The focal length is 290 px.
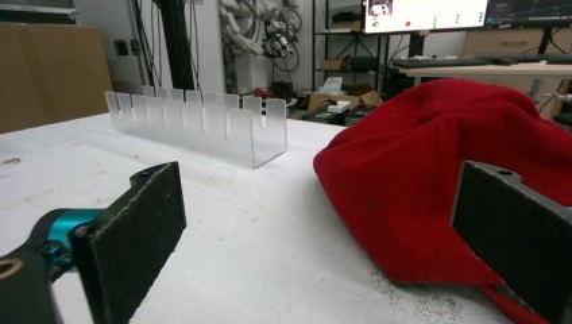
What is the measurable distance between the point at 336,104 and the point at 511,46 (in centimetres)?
129.1

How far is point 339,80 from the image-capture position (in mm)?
2864

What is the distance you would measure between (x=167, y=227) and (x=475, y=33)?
2576 millimetres

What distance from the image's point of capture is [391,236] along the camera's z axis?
0.546 feet

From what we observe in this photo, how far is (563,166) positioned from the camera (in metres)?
0.147

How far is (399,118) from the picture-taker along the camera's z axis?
236 mm

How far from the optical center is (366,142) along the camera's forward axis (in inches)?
7.85

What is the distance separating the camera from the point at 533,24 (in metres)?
1.412

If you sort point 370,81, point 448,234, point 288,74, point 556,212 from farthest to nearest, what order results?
point 288,74 > point 370,81 > point 448,234 > point 556,212

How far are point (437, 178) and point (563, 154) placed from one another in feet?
0.194

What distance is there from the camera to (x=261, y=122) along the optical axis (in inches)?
15.02

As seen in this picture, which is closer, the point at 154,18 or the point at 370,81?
the point at 154,18

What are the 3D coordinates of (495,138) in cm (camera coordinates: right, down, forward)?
(11.2, -1.2, 15.6)

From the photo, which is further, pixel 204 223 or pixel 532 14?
pixel 532 14

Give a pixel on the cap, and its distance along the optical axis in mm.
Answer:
(431, 181), 163 mm

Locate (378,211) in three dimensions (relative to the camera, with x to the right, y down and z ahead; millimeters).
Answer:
(55, 30, 175)

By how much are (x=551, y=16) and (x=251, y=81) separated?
2.593 meters

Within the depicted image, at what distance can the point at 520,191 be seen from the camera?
0.227ft
